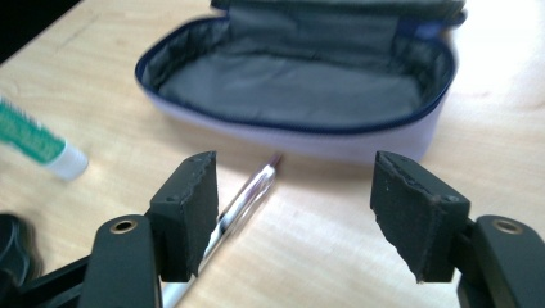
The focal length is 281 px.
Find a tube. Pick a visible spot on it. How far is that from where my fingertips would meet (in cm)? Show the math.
Where the fingertips would meet: at (294, 169), depth ≈ 11.2 cm
Tube: at (38, 145), depth ≈ 20.3 cm
Ahead = object depth − fingertip depth = 20.3 − 11.2 = 9.1 cm
Right of the fingertips ≈ -17.9 cm
Down from the fingertips ≈ -1.2 cm
Total distance = √(ahead² + right² + down²) = √(9.1² + (-17.9)² + (-1.2)²) = 20.1 cm
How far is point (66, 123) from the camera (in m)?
0.279
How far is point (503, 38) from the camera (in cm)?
22.0
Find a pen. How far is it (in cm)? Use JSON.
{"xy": [248, 193], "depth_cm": 19.2}
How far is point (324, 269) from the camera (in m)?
0.156
